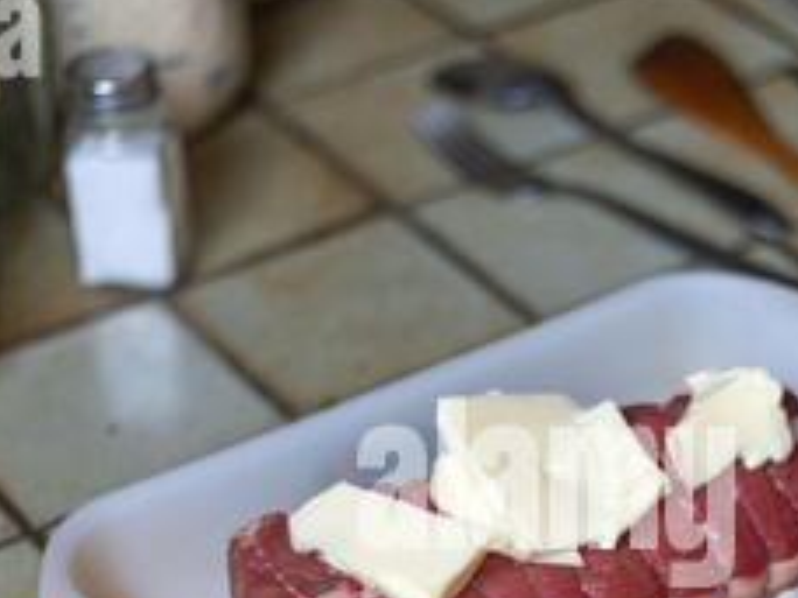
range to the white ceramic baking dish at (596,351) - 1.36 metres.
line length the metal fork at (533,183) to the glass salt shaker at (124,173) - 0.18 metres.
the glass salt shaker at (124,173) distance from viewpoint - 1.43 metres.
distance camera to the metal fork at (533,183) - 1.51 metres.
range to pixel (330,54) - 1.60 metres.
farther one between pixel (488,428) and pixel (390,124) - Pixel (390,124).
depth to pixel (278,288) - 1.47 metres.
